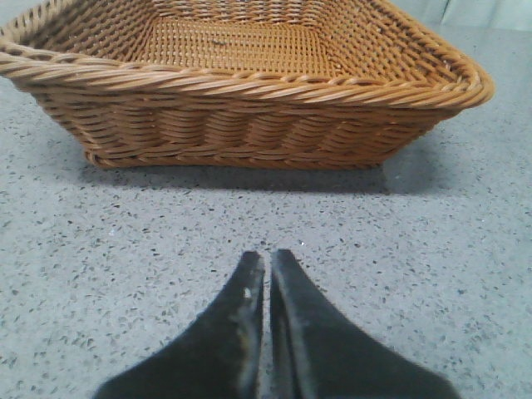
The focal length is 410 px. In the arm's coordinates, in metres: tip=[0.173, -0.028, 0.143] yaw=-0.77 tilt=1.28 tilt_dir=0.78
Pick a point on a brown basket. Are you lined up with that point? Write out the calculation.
Brown basket: pixel (242, 116)
Spot straight below the gripper: (250, 370)
Error right in the picture: about -0.011 m
Error up in the picture: about 0.098 m
Picture right, in the arm's axes = (cos(yaw), sin(yaw)) = (cos(-0.77), sin(-0.77)) = (0.718, -0.696)
Picture up, in the arm's axes = (-sin(yaw), cos(yaw)) = (0.696, 0.718)
Move = error right * picture right + error up * picture up = -0.011 * (0.718, -0.696) + 0.098 * (0.696, 0.718) = (0.060, 0.078) m
Target = tip + move = (0.173, -0.028) + (0.060, 0.078) = (0.233, 0.050) m
Length of the move = sqrt(0.060^2 + 0.078^2) = 0.098 m
Lined up (within 0.02 m)? 0.098 >= 0.02, so no
